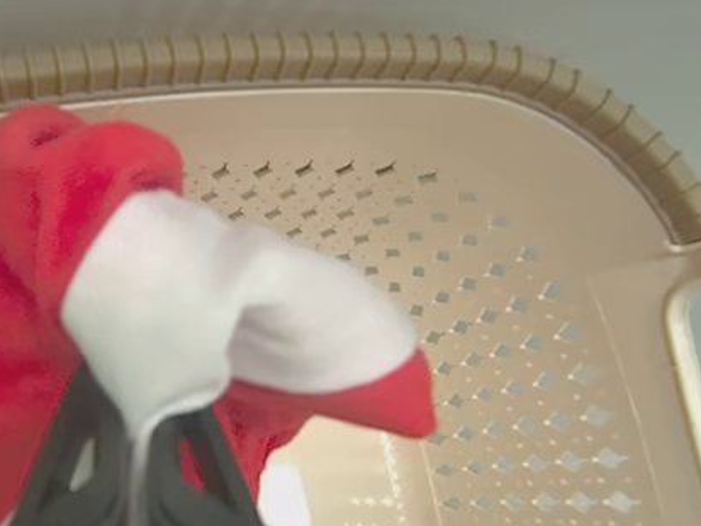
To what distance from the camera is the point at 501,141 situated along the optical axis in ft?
0.698

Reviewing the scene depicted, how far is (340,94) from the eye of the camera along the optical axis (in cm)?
20.5

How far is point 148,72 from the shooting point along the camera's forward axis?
183 millimetres

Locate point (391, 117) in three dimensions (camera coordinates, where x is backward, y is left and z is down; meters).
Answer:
(-0.215, -0.010, -0.036)

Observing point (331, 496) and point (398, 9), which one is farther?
point (331, 496)

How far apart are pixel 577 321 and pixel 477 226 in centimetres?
3.4

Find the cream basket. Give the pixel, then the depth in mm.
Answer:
(257, 61), 192 mm

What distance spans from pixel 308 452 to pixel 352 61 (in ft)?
0.522

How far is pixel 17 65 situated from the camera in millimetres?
169

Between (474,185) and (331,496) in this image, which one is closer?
(474,185)

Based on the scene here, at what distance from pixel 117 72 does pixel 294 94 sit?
0.144ft

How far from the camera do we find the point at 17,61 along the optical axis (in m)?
0.170

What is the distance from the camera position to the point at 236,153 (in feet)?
0.726

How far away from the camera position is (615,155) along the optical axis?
0.202 m

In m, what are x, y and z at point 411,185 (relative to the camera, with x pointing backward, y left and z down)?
(-0.233, -0.016, -0.021)

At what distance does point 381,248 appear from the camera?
0.849 feet

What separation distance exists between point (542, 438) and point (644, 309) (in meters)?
0.051
